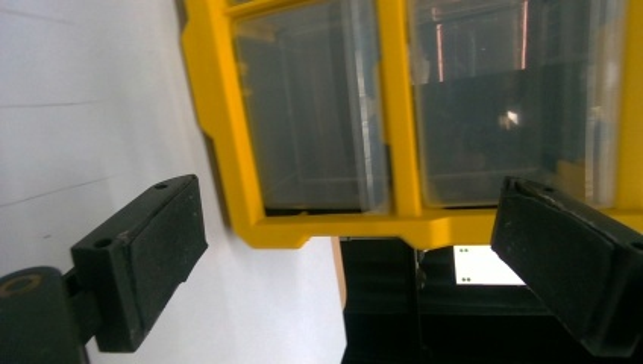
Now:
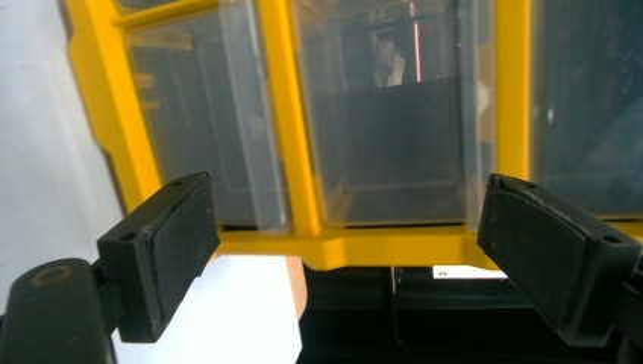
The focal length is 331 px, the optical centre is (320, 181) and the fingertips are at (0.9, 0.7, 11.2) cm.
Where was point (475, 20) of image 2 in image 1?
[598, 0]
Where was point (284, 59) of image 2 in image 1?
[397, 44]
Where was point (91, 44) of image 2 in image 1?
[206, 32]
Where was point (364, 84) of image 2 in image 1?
[460, 70]
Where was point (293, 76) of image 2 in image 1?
[404, 60]
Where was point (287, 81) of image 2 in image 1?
[399, 65]
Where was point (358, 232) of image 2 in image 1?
[462, 212]
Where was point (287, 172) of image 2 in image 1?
[393, 154]
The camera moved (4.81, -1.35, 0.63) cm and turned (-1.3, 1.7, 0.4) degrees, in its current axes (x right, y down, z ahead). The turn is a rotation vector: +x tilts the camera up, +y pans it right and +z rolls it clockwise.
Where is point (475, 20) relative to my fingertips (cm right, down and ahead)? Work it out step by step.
In image 1: (598, 0)
Lens distortion: small
Corrected for the turn = (598, 0) rotated by (1.3, -1.7, -0.4) degrees = (584, -7)
Parallax in x = 584 - 475 = 109 px
Pixels from centre = 584 - 320 = 264 px
Depth = (focal length * move right - pixels from centre * move ahead) / parallax = (331 * 4.81 - 264 * 0.63) / 109 = (1592.11 - 166.32) / 109 = 1425.79 / 109 = 13.1 cm
Right of the camera = (x - centre x) * depth / focal length = (475 - 320) * 13.1 / 331 = 6.1 cm
Down from the camera = (y - centre y) * depth / focal length = (20 - 181) * 13.1 / 331 = -6.4 cm
From the fingertips = (right, down, depth) - fingertips = (6.1, -6.4, 13.1) - (0.9, 0.7, 11.2) = (5.2, -7.1, 1.9) cm
Between the fingers? no
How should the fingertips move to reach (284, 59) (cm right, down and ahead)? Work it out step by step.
In image 1: (397, 44)
Lens distortion: small
Corrected for the turn = (397, 44) rotated by (1.3, -1.7, -0.4) degrees = (386, 36)
Parallax in x = 386 - 284 = 102 px
Pixels from centre = 386 - 320 = 66 px
Depth = (focal length * move right - pixels from centre * move ahead) / parallax = (331 * 4.81 - 66 * 0.63) / 102 = (1592.11 - 41.58) / 102 = 1550.53 / 102 = 15.2 cm
Right of the camera = (x - centre x) * depth / focal length = (284 - 320) * 15.2 / 331 = -1.7 cm
Down from the camera = (y - centre y) * depth / focal length = (59 - 181) * 15.2 / 331 = -5.6 cm
From the fingertips = (right, down, depth) - fingertips = (-1.7, -5.6, 15.2) - (0.9, 0.7, 11.2) = (-2.6, -6.3, 4.0) cm
Between the fingers? no
